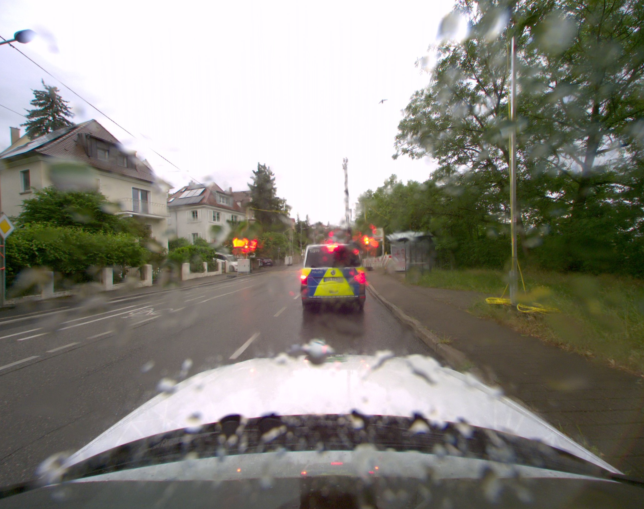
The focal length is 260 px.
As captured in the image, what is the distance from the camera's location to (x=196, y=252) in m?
19.5

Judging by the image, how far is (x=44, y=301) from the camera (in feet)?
29.5

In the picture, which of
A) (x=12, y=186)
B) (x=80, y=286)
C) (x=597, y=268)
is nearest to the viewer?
(x=597, y=268)

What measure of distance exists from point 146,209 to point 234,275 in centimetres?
971

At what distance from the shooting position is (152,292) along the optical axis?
11617 millimetres

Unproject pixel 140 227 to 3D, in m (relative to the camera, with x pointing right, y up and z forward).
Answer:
(-14.45, 2.11, 20.65)

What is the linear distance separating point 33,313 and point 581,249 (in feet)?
61.8

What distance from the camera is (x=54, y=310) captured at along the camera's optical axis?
7.57 meters

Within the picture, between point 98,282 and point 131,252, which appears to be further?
point 131,252

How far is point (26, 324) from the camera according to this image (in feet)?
20.7

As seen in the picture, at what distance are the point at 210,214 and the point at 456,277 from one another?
106ft

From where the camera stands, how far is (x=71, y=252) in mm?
10222

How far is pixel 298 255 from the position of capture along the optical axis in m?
63.3

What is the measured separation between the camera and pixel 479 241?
15.5m

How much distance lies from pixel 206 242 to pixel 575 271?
32.6m

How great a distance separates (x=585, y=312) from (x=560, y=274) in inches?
321

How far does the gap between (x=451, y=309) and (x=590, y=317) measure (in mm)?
2641

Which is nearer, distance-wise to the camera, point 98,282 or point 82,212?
point 98,282

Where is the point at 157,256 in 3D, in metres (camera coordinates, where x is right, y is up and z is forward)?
(-13.57, -0.16, 21.35)

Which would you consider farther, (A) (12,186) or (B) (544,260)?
(A) (12,186)

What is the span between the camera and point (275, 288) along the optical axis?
13114 millimetres

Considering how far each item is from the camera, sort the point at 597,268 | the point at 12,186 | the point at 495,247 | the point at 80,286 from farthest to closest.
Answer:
the point at 12,186 → the point at 495,247 → the point at 80,286 → the point at 597,268

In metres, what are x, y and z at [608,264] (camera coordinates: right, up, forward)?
(12.21, -0.43, 11.03)
